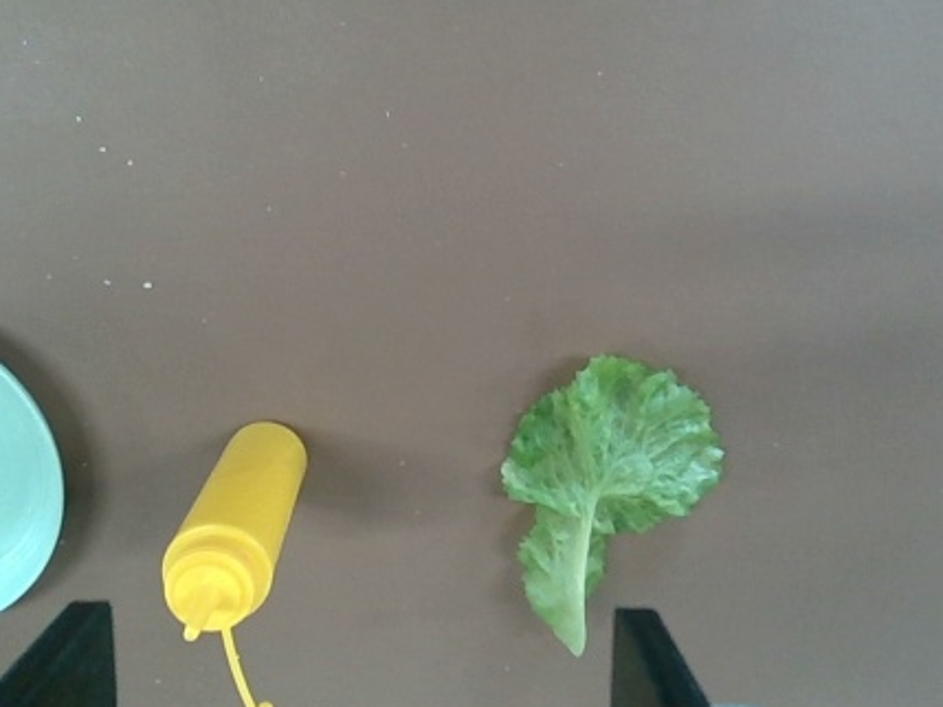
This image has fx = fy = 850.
**Sorting the image centre and the lettuce leaf near (614, 455) by x ascending, which comes first, the object or the centre?**
the centre

**Someone behind the camera has a finger on the lettuce leaf near (614, 455). Should I tell them to slide it right or left to reach the yellow bottle near (218, 560)?**
left

**Seen from the wrist camera, if the arm fetches the yellow bottle near (218, 560) and brings it back to the gripper's starting point, is the trip out a move to the left?**
yes

